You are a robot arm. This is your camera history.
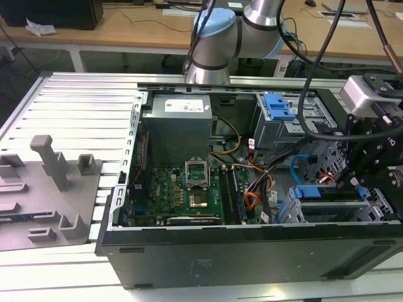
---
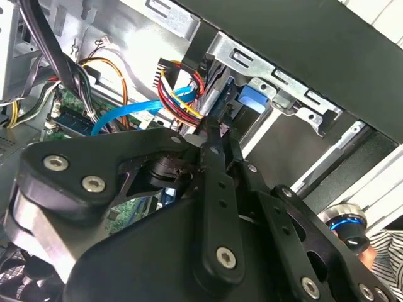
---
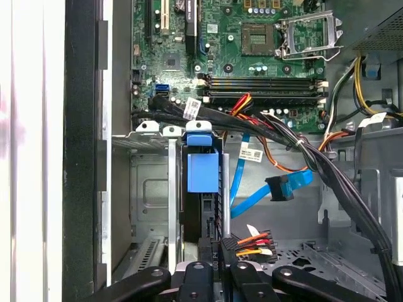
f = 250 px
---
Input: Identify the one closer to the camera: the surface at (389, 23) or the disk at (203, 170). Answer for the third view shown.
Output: The disk at (203, 170), it seems.
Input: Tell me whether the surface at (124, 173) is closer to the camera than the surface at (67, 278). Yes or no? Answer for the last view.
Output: no
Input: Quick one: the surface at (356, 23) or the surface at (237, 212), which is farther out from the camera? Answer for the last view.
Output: The surface at (356, 23), it's more distant.
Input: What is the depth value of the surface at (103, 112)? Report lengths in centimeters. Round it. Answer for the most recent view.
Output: Estimated at 16 centimetres.
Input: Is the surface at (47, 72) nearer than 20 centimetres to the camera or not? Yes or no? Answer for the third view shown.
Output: no
